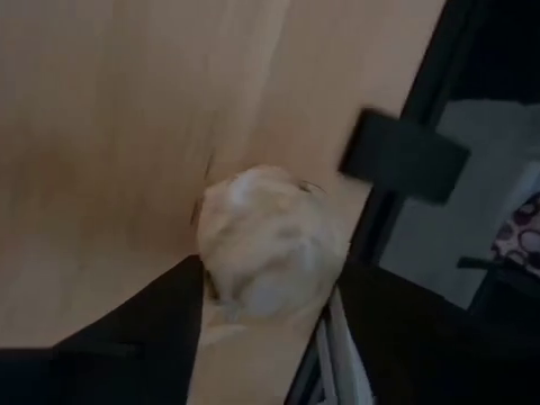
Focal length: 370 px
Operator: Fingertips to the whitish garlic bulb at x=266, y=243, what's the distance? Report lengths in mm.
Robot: 17 millimeters
